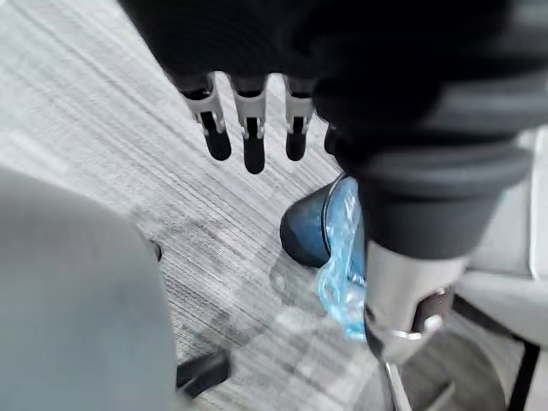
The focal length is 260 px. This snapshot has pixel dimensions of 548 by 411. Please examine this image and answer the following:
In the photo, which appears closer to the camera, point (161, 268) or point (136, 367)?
point (136, 367)

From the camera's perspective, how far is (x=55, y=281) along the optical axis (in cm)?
15.5

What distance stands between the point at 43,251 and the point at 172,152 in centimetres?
42.4

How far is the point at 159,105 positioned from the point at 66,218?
0.434m

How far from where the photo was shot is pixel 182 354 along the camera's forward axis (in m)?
0.510

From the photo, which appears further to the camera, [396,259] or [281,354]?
[281,354]

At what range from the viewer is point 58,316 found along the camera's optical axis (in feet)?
0.493

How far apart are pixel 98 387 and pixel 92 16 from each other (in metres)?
0.664

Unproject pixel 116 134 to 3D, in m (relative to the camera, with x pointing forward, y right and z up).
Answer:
(0.506, -0.324, 0.150)

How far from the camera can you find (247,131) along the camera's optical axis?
149 mm

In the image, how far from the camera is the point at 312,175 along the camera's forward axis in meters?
0.681

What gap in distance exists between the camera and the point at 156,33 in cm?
6.4

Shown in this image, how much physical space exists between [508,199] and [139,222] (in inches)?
30.33

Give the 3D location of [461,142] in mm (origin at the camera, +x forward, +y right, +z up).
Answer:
(46, 32, 12)

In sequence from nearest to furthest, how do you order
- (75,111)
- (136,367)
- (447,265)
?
(447,265) < (136,367) < (75,111)

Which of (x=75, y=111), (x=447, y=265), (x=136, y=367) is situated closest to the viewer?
(x=447, y=265)

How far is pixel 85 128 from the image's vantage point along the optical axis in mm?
486

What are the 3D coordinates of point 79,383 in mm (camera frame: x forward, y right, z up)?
(152, -121, -102)

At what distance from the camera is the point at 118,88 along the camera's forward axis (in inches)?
20.34

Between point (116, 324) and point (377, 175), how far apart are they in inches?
8.44

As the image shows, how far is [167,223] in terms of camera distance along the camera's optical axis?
525mm

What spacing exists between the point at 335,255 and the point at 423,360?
632 mm
